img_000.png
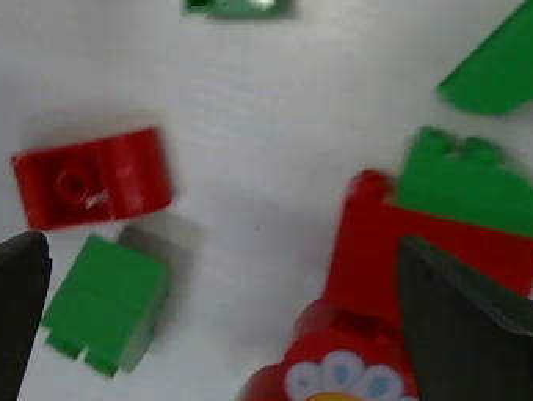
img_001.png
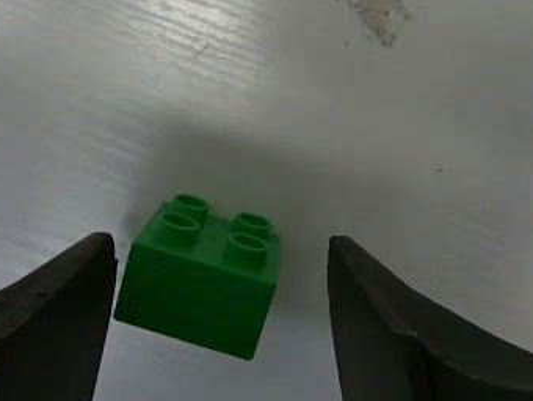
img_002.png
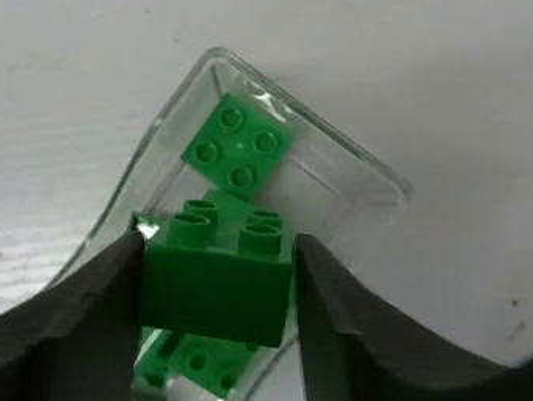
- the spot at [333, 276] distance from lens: 11 cm
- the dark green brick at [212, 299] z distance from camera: 13 cm
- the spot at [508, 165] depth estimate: 26 cm
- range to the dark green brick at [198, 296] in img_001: 13 cm
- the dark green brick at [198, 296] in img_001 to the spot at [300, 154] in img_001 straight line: 4 cm
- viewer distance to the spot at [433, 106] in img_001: 15 cm
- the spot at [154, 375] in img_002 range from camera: 24 cm
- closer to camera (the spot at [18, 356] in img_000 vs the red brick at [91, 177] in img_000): The spot at [18, 356] in img_000
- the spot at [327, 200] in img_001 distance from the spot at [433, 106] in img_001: 3 cm
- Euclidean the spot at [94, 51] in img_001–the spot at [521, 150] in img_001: 11 cm
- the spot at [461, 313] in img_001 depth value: 16 cm
